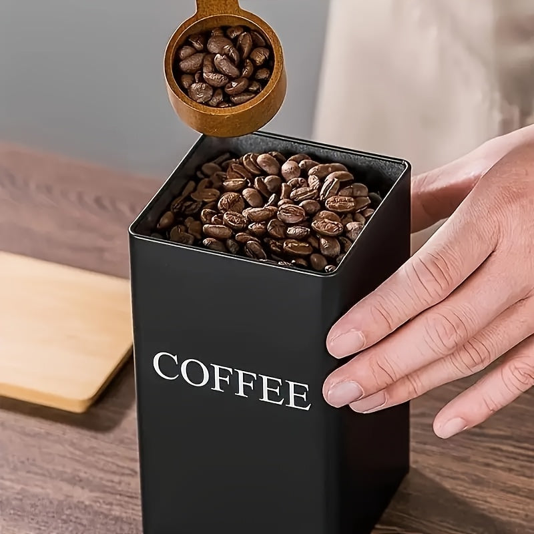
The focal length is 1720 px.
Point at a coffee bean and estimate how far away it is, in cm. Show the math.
Location: (326, 169)
Edge pixels: (308, 173), (346, 167)
Size in pixels = sqrt((346 - 308)^2 + (173 - 167)^2) = 38 px
True size ≈ 1.3 cm
Distance = focal length * true size / size in pixels = 1720 * 1.3 / 38 = 58.8 cm
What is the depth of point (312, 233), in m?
0.532
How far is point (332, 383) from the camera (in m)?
0.529
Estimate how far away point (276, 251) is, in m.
0.532
